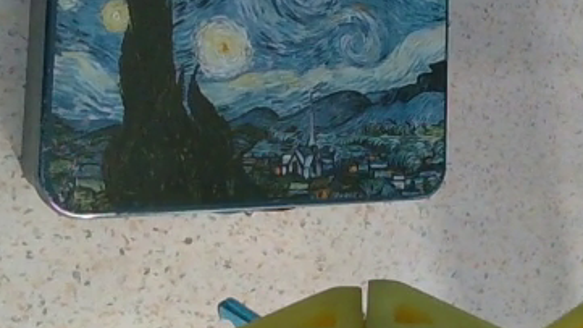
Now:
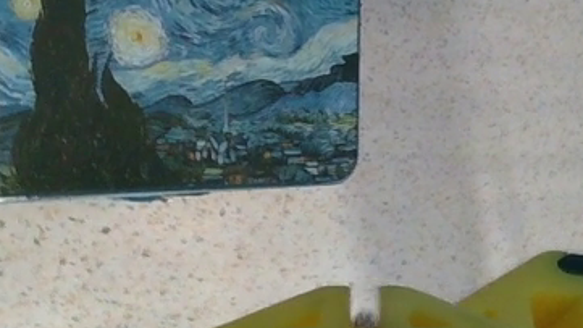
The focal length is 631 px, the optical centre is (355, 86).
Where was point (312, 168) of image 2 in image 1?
[399, 182]
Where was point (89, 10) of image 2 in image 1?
[176, 21]
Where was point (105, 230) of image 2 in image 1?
[188, 241]
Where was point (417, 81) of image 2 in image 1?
[500, 87]
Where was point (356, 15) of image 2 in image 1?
[443, 21]
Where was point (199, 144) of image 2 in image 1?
[285, 158]
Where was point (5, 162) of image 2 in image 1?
[95, 177]
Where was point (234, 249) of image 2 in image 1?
[315, 261]
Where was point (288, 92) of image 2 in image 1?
[374, 103]
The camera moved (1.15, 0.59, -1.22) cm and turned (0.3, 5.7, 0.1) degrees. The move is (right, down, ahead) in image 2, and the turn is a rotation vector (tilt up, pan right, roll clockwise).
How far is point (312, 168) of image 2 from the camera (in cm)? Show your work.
Match in image 1: (399, 182)
Lens distortion: small
Corrected for the turn = (399, 182) rotated by (-0.3, -5.7, -0.1) degrees = (336, 185)
Disparity in x = 336 - 312 = 24 px
Pixels from centre = 336 - 355 = -19 px
Depth = (focal length * move right - pixels from centre * move ahead) / disparity = (631 * 1.15 - (-19) * (-1.22)) / 24 = (725.65 - 23.18) / 24 = 702.47 / 24 = 29.3 cm
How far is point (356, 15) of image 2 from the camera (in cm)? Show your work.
Match in image 1: (443, 21)
Lens distortion: small
Corrected for the turn = (443, 21) rotated by (-0.3, -5.7, -0.1) degrees = (380, 25)
Disparity in x = 380 - 356 = 24 px
Pixels from centre = 380 - 355 = 25 px
Depth = (focal length * move right - pixels from centre * move ahead) / disparity = (631 * 1.15 - 25 * (-1.22)) / 24 = (725.65 - (-30.5)) / 24 = 756.15 / 24 = 31.5 cm
